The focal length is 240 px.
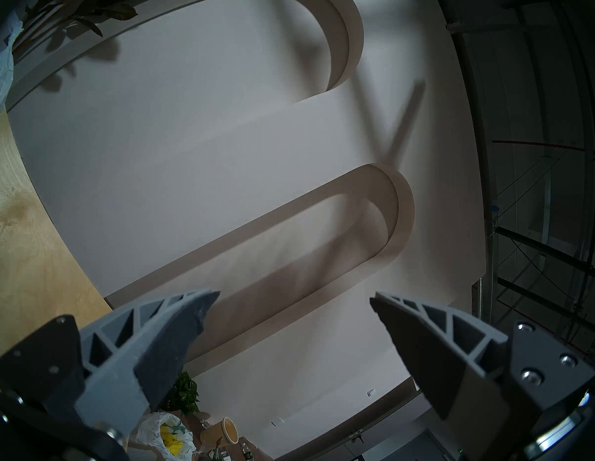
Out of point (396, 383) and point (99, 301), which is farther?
point (396, 383)

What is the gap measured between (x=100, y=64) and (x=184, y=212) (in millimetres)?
988

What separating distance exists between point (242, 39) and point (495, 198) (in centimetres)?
252.9

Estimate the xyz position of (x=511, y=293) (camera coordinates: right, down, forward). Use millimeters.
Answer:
(3855, 1153, 3783)

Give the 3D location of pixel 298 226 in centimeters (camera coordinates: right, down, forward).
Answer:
(0.6, -2.8, 171.6)

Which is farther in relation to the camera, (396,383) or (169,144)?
(396,383)

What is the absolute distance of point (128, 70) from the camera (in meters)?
1.118

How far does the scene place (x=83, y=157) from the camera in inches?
45.60

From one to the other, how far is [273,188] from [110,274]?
103.3 cm

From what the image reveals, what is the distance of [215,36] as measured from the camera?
3.979ft

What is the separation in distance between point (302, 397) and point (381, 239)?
1.522m

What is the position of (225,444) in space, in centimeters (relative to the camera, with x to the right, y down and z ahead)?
(-49.8, 149.6, 145.3)

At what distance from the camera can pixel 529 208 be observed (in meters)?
3.267

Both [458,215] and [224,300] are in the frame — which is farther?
[458,215]

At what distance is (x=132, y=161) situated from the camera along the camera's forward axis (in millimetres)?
1256

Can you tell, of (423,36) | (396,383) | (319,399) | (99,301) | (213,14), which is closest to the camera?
(99,301)

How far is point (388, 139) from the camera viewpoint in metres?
1.554

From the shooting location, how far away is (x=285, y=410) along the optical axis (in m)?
1.965

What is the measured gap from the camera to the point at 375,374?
8.264ft

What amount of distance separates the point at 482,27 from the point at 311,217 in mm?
2047

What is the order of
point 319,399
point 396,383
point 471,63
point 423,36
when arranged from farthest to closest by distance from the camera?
point 396,383 → point 319,399 → point 471,63 → point 423,36

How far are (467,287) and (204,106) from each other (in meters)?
2.856

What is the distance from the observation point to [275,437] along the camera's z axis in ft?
7.591
